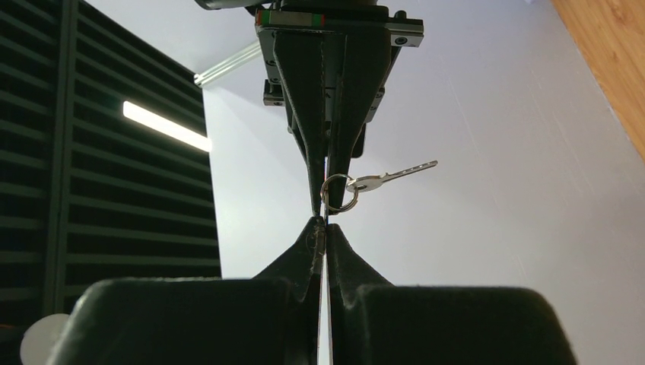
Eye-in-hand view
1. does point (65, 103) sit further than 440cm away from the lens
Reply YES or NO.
NO
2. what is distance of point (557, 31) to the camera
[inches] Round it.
About 26in
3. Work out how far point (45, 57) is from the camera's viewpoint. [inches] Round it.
About 86in
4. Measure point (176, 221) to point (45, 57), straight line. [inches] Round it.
About 55in
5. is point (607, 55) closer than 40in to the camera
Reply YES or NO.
YES
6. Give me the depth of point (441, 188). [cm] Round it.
About 68cm
